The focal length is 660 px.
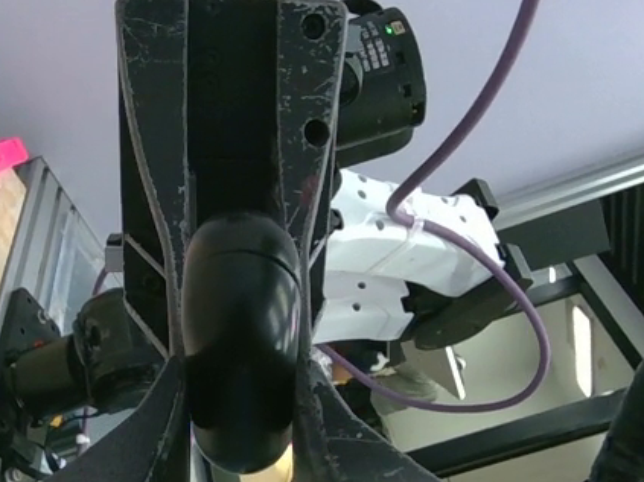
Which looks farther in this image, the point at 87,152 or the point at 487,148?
the point at 487,148

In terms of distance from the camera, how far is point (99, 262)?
2.631 feet

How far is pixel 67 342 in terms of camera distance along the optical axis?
50.5cm

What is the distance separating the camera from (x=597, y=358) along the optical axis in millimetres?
4873

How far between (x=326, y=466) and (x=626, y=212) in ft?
15.95

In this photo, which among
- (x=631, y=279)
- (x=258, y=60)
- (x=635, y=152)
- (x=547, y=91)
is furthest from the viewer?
(x=631, y=279)

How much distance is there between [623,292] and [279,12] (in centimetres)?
498.9

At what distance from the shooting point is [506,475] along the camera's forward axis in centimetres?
425.0

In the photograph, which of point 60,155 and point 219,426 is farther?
point 60,155

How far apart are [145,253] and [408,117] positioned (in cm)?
15.2

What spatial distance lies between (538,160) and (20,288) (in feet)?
2.10

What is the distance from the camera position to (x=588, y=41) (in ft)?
2.54

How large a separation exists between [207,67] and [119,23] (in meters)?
0.03

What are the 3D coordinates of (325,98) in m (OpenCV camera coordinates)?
(0.000, -0.043, 0.204)

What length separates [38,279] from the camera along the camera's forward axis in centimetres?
63.5

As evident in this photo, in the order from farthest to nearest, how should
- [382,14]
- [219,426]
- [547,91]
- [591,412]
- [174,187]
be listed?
[591,412] → [547,91] → [382,14] → [174,187] → [219,426]

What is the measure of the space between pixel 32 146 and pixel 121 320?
34.5 cm

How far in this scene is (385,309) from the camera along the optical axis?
1.730 feet

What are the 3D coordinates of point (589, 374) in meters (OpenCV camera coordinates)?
(1.949, 0.995, 5.017)

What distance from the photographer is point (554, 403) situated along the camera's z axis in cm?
501.1

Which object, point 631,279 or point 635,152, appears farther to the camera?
point 631,279

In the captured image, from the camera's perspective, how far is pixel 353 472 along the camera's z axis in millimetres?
85

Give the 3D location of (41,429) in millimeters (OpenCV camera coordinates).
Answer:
(-233, 157, 515)
